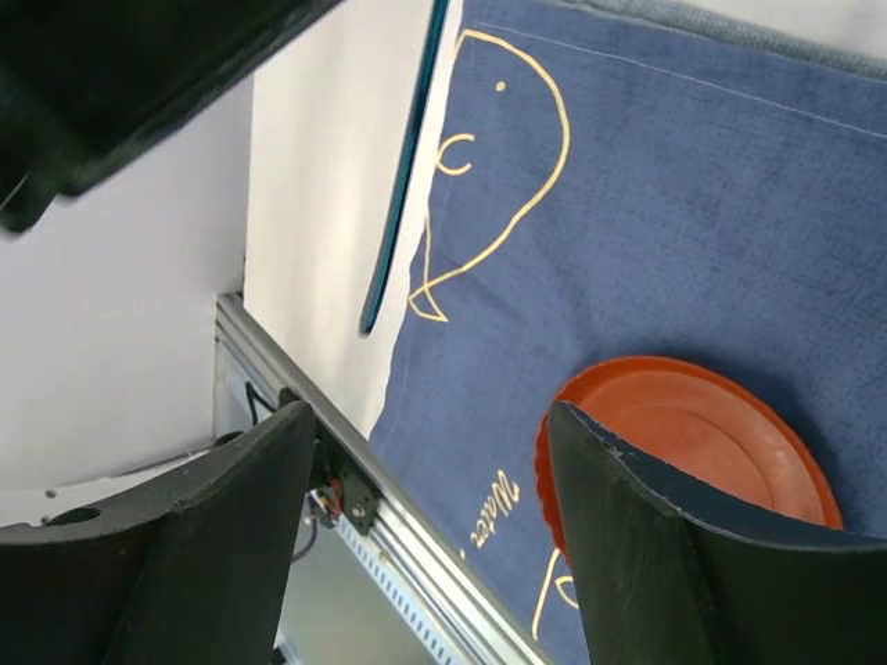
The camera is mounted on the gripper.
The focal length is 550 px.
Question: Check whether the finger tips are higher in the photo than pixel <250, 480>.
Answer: Yes.

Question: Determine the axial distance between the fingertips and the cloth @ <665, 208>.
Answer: Roughly 15.2 cm.

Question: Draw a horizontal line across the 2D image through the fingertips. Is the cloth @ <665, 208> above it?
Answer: Yes.

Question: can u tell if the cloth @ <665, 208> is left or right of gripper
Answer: Looks like right.

